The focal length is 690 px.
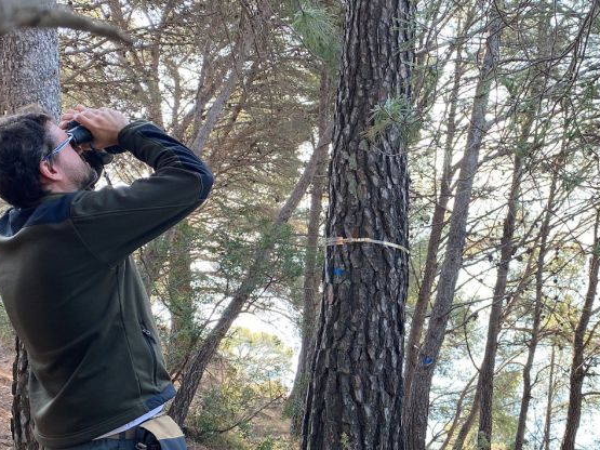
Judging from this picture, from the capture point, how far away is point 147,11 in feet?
25.5

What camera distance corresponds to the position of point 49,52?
3428 millimetres

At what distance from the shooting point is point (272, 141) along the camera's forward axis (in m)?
9.77

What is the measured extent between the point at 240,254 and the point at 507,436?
860cm

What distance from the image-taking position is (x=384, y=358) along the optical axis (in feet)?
12.2

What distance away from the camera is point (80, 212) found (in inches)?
71.9

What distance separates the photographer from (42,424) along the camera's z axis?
1.97 meters

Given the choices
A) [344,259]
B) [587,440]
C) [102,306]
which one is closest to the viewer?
[102,306]

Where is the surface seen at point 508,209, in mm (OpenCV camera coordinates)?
(2371, -178, 7811)

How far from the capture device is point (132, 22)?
8.57m

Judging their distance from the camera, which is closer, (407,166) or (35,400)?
(35,400)

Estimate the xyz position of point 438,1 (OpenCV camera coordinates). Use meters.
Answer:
(0.66, -1.06, 3.29)

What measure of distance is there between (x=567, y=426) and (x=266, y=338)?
475 cm

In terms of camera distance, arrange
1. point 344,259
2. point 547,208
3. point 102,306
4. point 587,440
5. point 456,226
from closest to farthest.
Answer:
point 102,306
point 344,259
point 547,208
point 456,226
point 587,440

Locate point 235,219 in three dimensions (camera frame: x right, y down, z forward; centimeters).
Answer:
(-76, -7, 814)

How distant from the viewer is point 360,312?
12.3ft

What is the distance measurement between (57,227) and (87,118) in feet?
1.23

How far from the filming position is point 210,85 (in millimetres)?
9091

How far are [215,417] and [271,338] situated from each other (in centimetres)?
273

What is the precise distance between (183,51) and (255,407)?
4.65 m

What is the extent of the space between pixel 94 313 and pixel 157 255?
564 centimetres

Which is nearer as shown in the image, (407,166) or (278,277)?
(407,166)

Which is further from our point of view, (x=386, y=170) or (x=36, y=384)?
(x=386, y=170)
